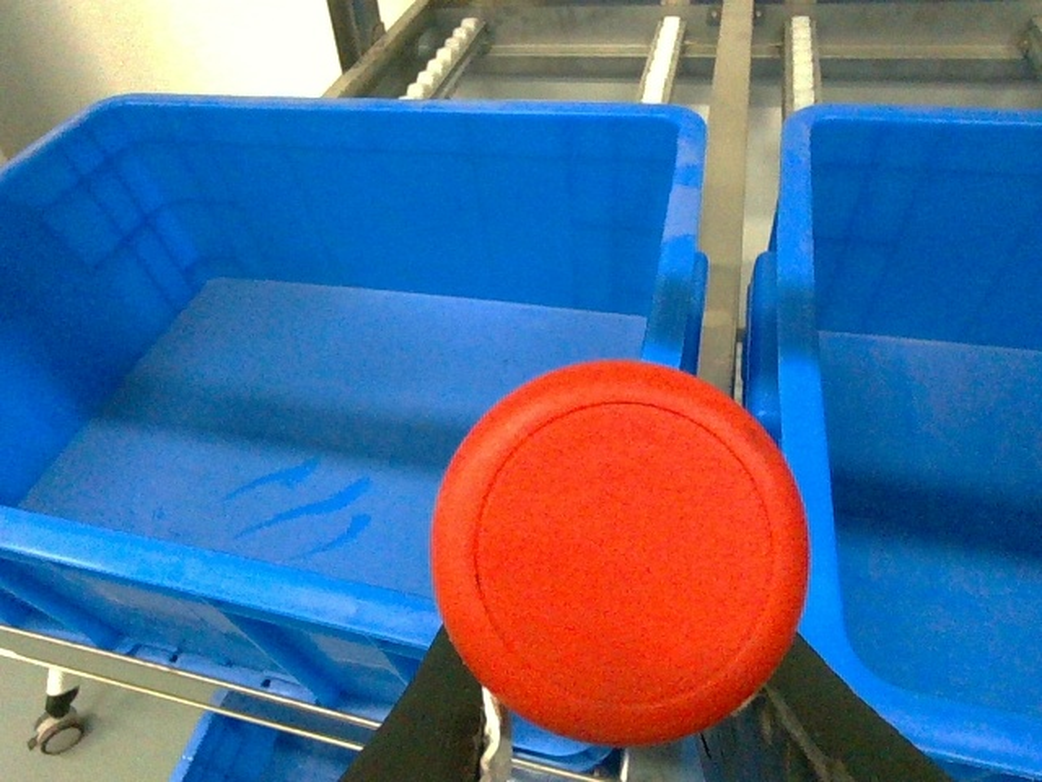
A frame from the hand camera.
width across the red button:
3 cm
